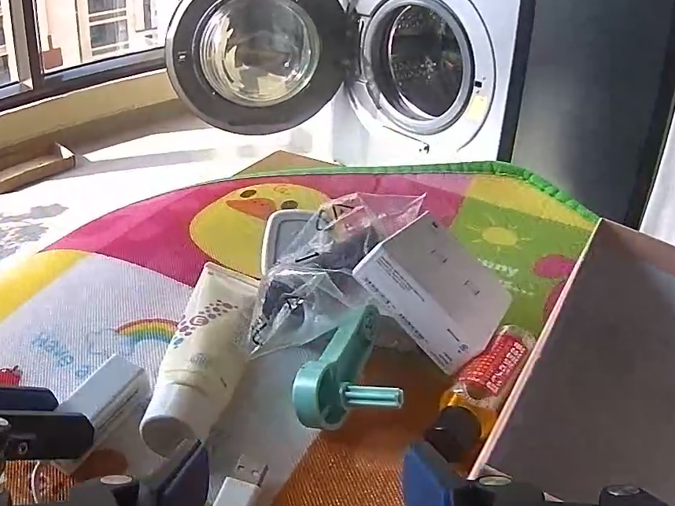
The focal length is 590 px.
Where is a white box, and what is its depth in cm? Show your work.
Location: (446, 299)
Edge pixels: (385, 240), (488, 341)
Size in the image = sqrt((488 - 385)^2 + (341 - 240)^2) = 144 px
Actual size ≈ 6.9 cm
Distance from the camera = focal length * actual size / size in the image = 590 * 6.9 / 144 = 28.3 cm
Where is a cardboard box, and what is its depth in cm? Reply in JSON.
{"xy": [651, 327], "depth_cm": 29.8}
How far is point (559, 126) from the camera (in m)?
1.168
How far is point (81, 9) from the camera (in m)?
1.854
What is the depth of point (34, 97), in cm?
179.8
